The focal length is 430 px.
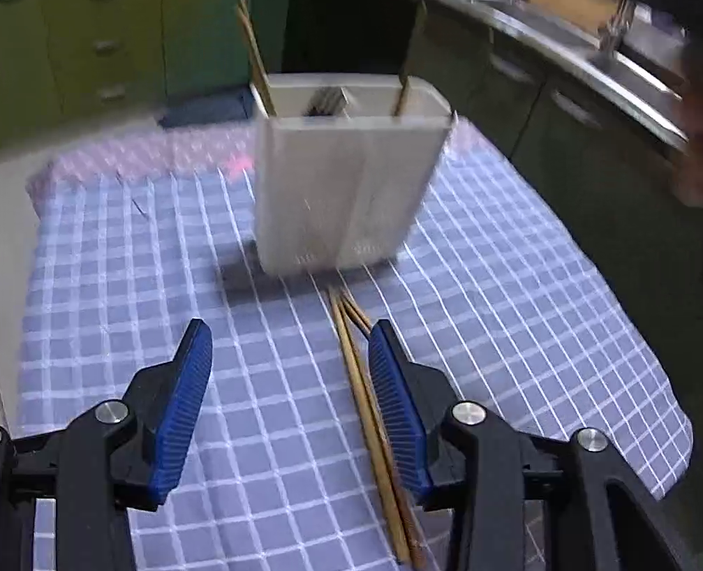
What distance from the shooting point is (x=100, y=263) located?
344mm

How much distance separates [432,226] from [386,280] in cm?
9.9

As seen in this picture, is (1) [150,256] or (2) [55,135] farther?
(2) [55,135]

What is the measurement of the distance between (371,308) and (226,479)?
188 millimetres

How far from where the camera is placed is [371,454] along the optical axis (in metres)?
0.30

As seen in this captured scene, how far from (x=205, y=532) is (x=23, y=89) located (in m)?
1.69

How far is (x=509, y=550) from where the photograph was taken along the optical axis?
5.4cm

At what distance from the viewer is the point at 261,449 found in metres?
0.28

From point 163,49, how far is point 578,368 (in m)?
1.76

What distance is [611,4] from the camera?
935 mm

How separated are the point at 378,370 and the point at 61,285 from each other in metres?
0.33

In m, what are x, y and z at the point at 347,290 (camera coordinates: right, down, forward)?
(-0.004, 0.005, 0.384)

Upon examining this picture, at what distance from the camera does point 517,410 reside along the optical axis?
0.34m

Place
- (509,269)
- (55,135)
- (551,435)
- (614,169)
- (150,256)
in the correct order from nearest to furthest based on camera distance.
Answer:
(551,435)
(150,256)
(509,269)
(614,169)
(55,135)

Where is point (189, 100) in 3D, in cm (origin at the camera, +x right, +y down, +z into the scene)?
(-72.8, -83.9, 172.7)

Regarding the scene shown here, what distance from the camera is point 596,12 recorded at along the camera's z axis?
987 millimetres

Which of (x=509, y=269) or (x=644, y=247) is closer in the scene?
(x=509, y=269)

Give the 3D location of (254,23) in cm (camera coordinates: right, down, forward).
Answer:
(-39.1, -111.9, 156.1)

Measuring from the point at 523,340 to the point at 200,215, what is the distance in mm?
339

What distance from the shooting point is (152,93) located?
156.2cm

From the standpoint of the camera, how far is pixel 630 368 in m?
0.39

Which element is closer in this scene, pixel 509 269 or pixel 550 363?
pixel 550 363

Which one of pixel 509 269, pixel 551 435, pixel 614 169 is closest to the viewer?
pixel 551 435
